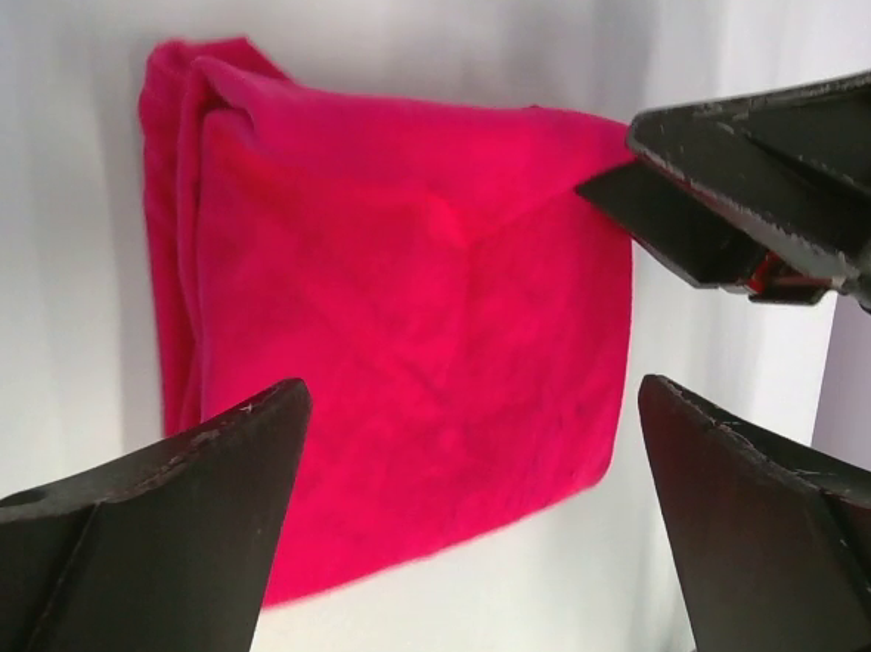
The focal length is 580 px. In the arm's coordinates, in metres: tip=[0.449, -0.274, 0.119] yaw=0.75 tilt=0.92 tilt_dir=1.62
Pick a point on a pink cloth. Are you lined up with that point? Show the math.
Pink cloth: at (402, 254)
Spot straight below the gripper: (339, 341)
Offset right in the image: about 0.028 m
Offset up in the image: about 0.029 m
Image right, in the arm's axes = (cos(yaw), sin(yaw)) = (cos(0.75), sin(0.75)) = (0.732, 0.682)
Image up, in the arm's axes = (-sin(yaw), cos(yaw)) = (-0.682, 0.732)
Move = offset right * image right + offset up * image up = 0.028 * (0.732, 0.682) + 0.029 * (-0.682, 0.732) = (0.001, 0.040) m
New position = tip + move = (0.449, -0.274) + (0.001, 0.040) = (0.450, -0.234) m
Length of the move = sqrt(0.001^2 + 0.040^2) = 0.040 m
Lined up (within 0.02 m)? 0.040 >= 0.02, so no
